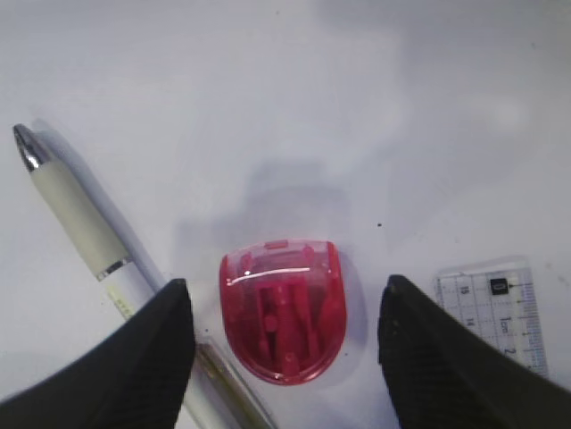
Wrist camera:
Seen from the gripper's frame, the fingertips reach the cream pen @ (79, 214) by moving 63 millimetres to the left, 12 millimetres up and 25 millimetres forward.
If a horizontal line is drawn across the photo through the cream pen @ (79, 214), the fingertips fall below it.
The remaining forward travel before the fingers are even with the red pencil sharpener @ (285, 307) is 6 millimetres.
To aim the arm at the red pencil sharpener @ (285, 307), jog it 1 millimetre to the right and 11 millimetres down.
